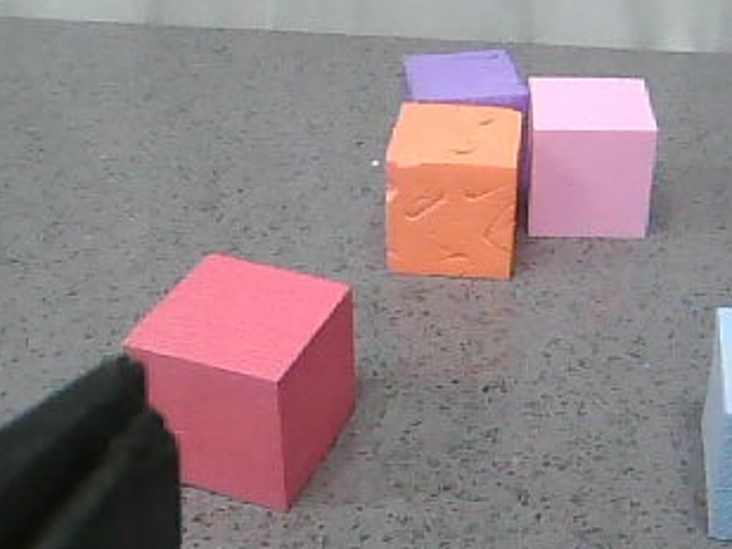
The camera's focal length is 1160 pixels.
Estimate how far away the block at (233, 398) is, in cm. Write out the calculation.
Actual span: about 8.3 cm
Endpoints: (212, 489), (266, 266)
Span in the image = sqrt((266 - 212)^2 + (489 - 266)^2) = 229 px
Depth = focal length * actual span / span in the image = 1160 * 8.3 / 229 = 42.0 cm
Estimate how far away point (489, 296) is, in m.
0.54
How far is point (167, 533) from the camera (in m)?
0.10
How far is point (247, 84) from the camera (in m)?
0.73
